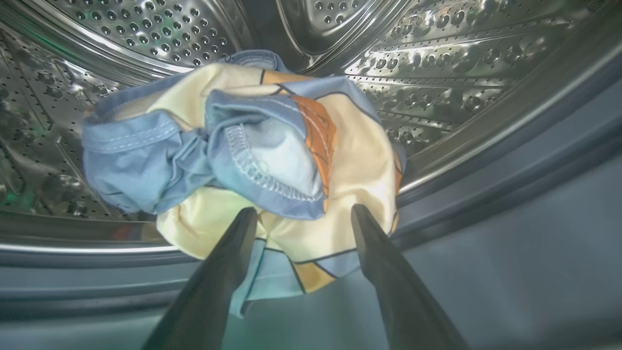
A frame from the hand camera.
Q: What is the Euclidean distance between pixel (455, 197) and pixel (451, 154)? Report lengths in centimetres.
A: 2.1cm
Q: What distance is pixel (455, 210) from the camera at? Report lengths in centimetres.
A: 10.9cm
Q: Guess how far pixel (490, 135) is from the lens. Report lengths in centimetres.
A: 10.3cm
Q: Give me the depth of pixel (451, 154). Report lengths in centimetres.
A: 11.4cm
Q: i need the depth for pixel (437, 201)
Report lengths in centimetres.
A: 11.4cm
Q: What's the z-distance of pixel (422, 182) from the camera? Report lengths in centimetres.
A: 12.2cm
